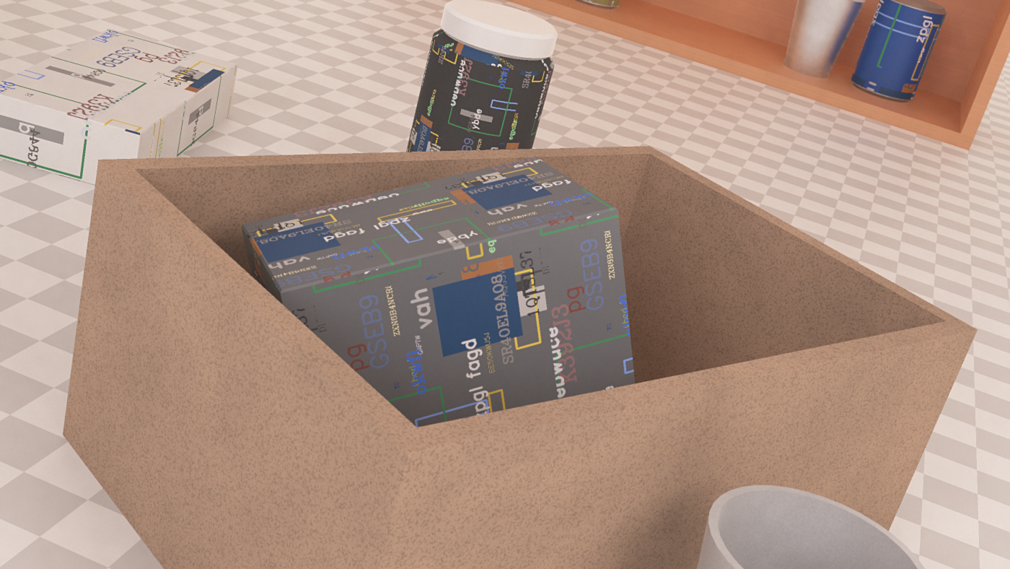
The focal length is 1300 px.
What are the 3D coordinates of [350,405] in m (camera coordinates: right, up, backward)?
(-0.044, -0.034, -0.368)

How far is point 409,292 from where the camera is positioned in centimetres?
44.5

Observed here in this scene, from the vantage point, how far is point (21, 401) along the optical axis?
1.765 feet

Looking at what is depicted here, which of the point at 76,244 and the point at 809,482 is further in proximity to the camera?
the point at 76,244

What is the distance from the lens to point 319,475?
38.3 centimetres

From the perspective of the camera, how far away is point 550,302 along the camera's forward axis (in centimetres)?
46.5

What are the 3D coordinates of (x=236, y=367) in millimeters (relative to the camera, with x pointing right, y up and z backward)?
(-85, -27, -414)

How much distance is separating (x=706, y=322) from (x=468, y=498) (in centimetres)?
29.3

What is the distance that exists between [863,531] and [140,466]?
0.841 ft

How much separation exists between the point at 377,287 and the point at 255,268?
0.068m

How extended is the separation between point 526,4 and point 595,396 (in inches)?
45.95

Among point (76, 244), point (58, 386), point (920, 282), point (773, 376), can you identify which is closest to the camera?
point (773, 376)

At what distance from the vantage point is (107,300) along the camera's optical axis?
0.482 meters

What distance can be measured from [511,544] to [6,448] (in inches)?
8.82

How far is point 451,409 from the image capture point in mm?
466

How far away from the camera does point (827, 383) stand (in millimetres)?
483

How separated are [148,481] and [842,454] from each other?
0.881 ft

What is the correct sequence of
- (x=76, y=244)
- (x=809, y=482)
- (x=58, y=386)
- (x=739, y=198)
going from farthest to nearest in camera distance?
1. (x=76, y=244)
2. (x=739, y=198)
3. (x=58, y=386)
4. (x=809, y=482)

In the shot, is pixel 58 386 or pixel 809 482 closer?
pixel 809 482

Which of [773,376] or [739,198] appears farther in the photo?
[739,198]

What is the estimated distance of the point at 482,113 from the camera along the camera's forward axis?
729 millimetres

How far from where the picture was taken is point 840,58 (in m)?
1.600

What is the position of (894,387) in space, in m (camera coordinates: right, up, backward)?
(0.156, -0.041, -0.521)
